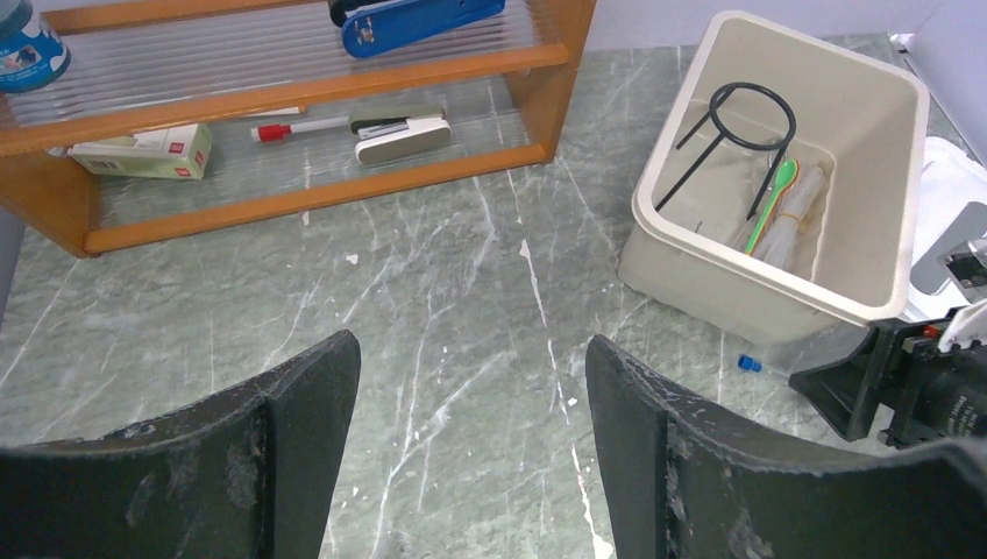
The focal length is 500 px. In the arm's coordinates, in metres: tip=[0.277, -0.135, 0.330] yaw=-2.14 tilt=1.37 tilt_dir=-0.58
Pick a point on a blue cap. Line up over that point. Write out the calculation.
Blue cap: pixel (748, 363)
Spot straight below the gripper: (453, 473)
Error right in the picture ≈ 0.281 m
Error up in the picture ≈ 0.105 m
Picture right, in the arm's axes = (cos(yaw), sin(yaw)) = (cos(-2.14), sin(-2.14)) = (-0.539, -0.842)
Picture up, in the arm's axes = (-sin(yaw), cos(yaw)) = (0.842, -0.539)
Move = error right * picture right + error up * picture up = 0.281 * (-0.539, -0.842) + 0.105 * (0.842, -0.539) = (-0.063, -0.293) m
Goal = tip + move = (0.277, -0.135) + (-0.063, -0.293) = (0.214, -0.428) m
Length of the move = sqrt((-0.063)^2 + (-0.293)^2) = 0.300 m
Lined up already (within 0.02 m)? 0.300 >= 0.02, so no
